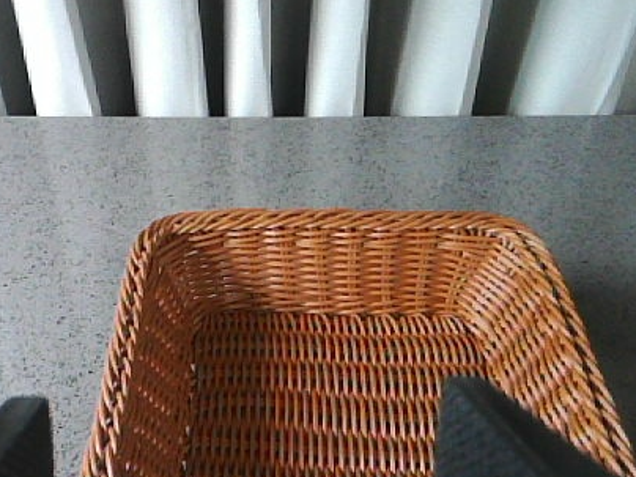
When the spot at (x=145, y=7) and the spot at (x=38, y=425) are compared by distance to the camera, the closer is the spot at (x=38, y=425).
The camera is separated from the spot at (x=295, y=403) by 434 millimetres.
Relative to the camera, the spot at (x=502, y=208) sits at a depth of 596 millimetres.
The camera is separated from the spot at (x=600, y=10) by 627 millimetres.
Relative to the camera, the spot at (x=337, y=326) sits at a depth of 478 millimetres.
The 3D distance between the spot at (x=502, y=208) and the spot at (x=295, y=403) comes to 250 millimetres.
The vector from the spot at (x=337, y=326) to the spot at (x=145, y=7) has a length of 314 millimetres.
